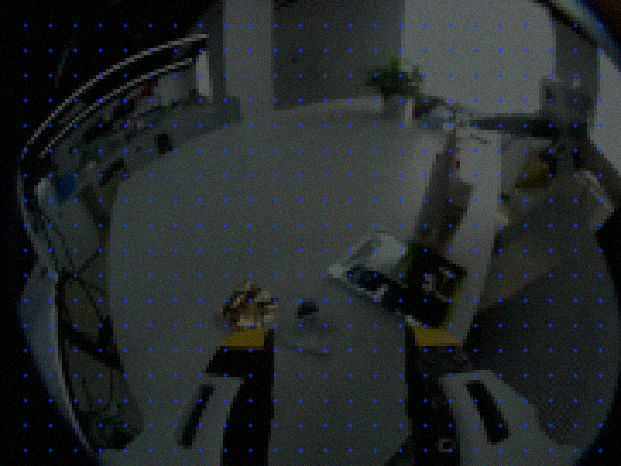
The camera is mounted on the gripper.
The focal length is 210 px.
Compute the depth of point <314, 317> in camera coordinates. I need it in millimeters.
Somewhere near 216 mm.
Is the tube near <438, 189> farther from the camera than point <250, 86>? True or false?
False.
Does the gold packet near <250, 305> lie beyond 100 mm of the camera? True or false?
True.
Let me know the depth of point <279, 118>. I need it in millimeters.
Somewhere near 911 mm.
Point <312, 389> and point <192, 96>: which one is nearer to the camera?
I'd say point <312, 389>.
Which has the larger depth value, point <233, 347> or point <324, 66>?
Point <324, 66>, I'd say.
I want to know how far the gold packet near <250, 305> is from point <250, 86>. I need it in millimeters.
About 2818 mm.
